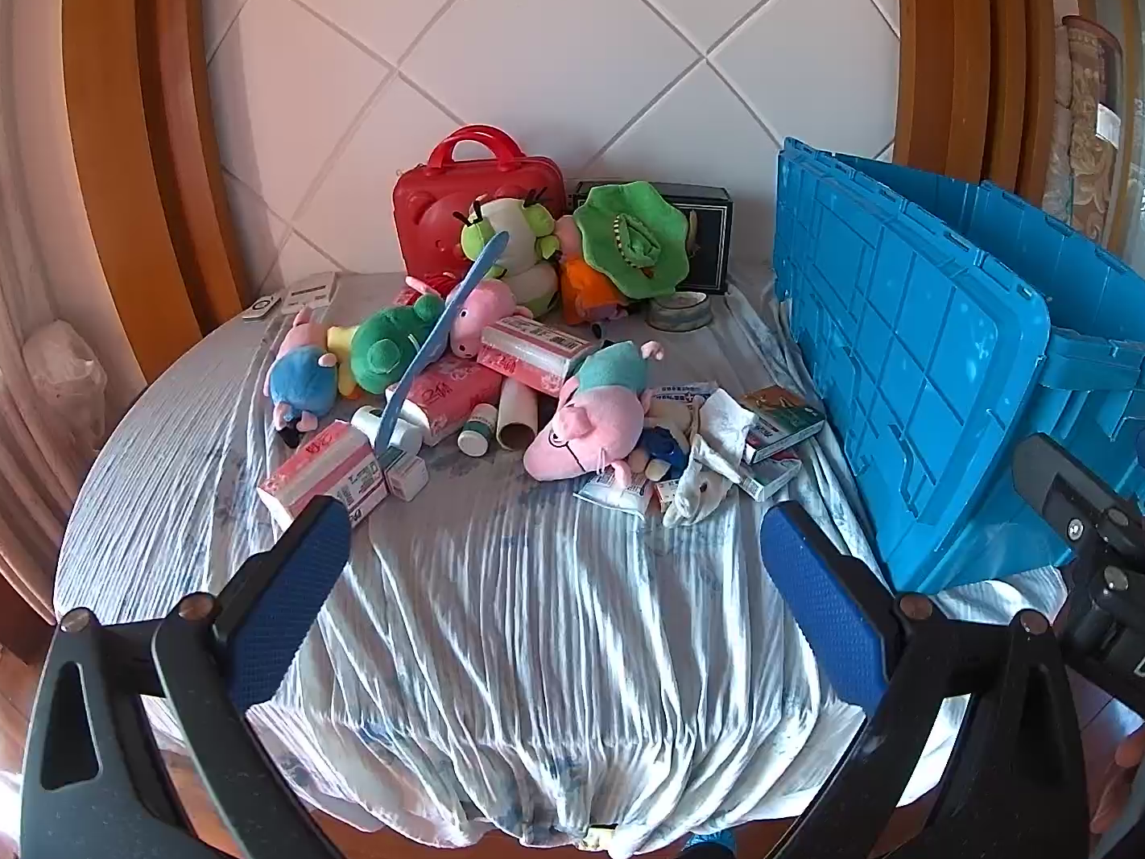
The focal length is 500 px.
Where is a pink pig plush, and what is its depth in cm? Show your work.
Location: (493, 303)
Edge pixels: (450, 340), (513, 293)
Size in pixels = √((513 - 450)² + (340 - 293)²) = 79 px
Real size ≈ 9.7 cm
Distance from the camera = focal length · real size / size in pixels = 500 · 9.7 / 79 = 61.4 cm
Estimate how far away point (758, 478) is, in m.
0.441
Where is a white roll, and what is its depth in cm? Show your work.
Location: (515, 426)
Edge pixels: (514, 449), (521, 383)
Size in pixels = √((521 - 514)² + (449 - 383)²) = 66 px
Real size ≈ 7.6 cm
Distance from the camera = focal length · real size / size in pixels = 500 · 7.6 / 66 = 57.6 cm
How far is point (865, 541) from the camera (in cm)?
36.6
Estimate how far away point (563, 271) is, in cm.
73.0
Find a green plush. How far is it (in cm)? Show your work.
Location: (632, 233)
Edge pixels: (587, 196), (683, 278)
Size in pixels = √((683 - 587)² + (278 - 196)²) = 126 px
Real size ≈ 20.7 cm
Distance from the camera = focal length · real size / size in pixels = 500 · 20.7 / 126 = 82.1 cm
